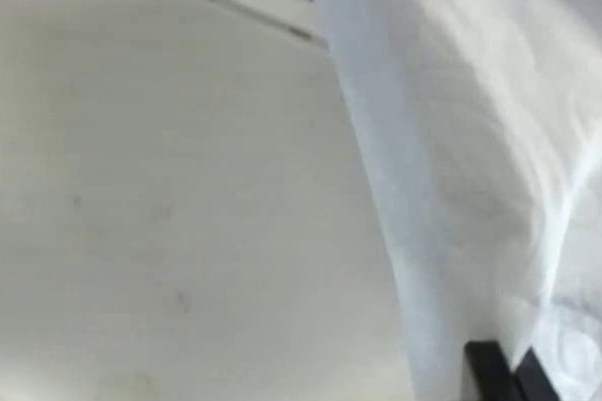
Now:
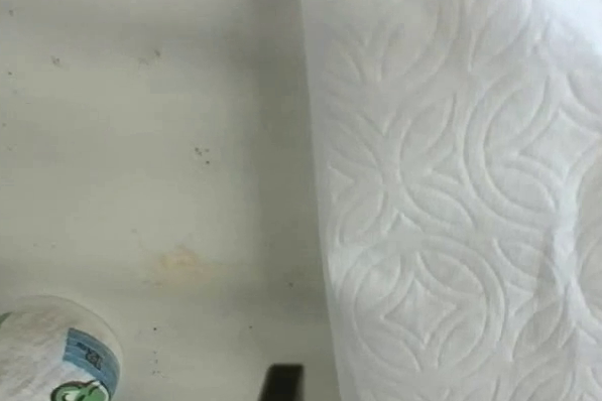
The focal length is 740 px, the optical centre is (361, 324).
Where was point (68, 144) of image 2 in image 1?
[62, 266]
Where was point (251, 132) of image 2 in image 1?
[232, 289]
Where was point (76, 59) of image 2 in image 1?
[95, 201]
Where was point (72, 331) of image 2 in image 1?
out of view
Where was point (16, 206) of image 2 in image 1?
out of view
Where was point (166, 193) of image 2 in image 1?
[141, 324]
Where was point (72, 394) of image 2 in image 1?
out of view
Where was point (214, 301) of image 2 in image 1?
out of view
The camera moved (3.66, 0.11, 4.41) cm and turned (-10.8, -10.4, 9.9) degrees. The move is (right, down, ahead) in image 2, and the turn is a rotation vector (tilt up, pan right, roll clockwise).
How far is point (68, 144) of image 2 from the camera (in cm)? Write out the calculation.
Match in image 1: (62, 266)
Lens distortion: small
With the camera's turn undone = (62, 266) rotated by (10.8, 10.4, -9.9) degrees = (186, 170)
Parallax in x = 186 − 68 = 118 px
Pixels from centre = 186 − 361 = -175 px
Depth = (focal length × move right − pixels from centre × move ahead) / parallax = (740 × 3.66 − (-175) × 4.41) / 118 = (2708.4 − (-771.75)) / 118 = 3480.15 / 118 = 29.5 cm
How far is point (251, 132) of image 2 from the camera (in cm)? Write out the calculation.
Match in image 1: (232, 289)
Lens distortion: small
With the camera's turn undone = (232, 289) rotated by (10.8, 10.4, -9.9) degrees = (350, 160)
Parallax in x = 350 − 251 = 99 px
Pixels from centre = 350 − 361 = -11 px
Depth = (focal length × move right − pixels from centre × move ahead) / parallax = (740 × 3.66 − (-11) × 4.41) / 99 = (2708.4 − (-48.51)) / 99 = 2756.91 / 99 = 27.8 cm
